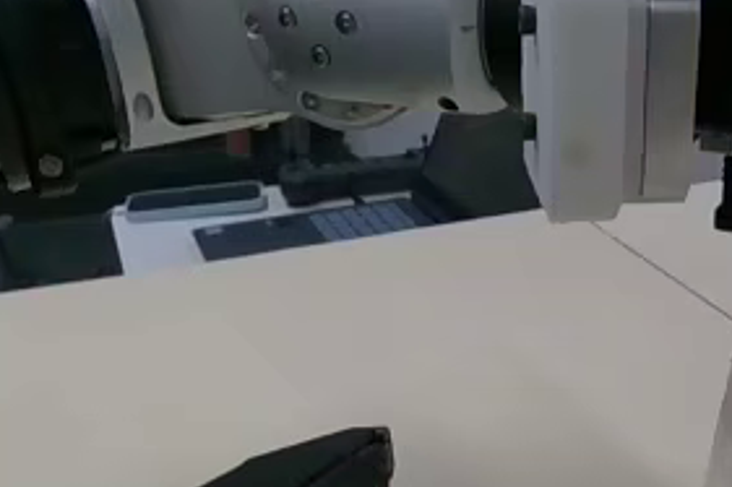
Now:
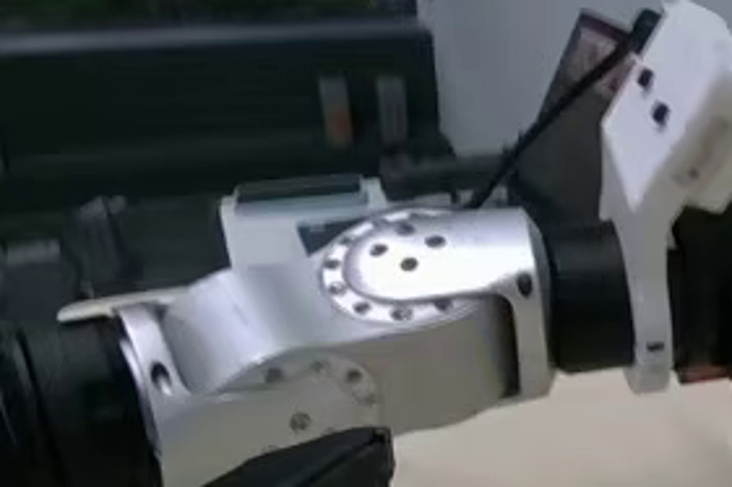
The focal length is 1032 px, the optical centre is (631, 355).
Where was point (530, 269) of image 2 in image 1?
moved
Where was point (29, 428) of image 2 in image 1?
moved
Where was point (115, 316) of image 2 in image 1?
moved
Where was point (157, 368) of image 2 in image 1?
moved
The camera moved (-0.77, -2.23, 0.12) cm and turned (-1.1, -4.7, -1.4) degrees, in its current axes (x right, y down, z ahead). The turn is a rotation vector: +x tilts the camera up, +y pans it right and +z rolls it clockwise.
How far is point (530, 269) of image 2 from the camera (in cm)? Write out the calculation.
Match in image 1: it moved, so can't triangulate
Estimated depth ≈ 30.8 cm
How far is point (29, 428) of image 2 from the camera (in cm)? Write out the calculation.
Match in image 1: it moved, so can't triangulate
Estimated depth ≈ 26.5 cm
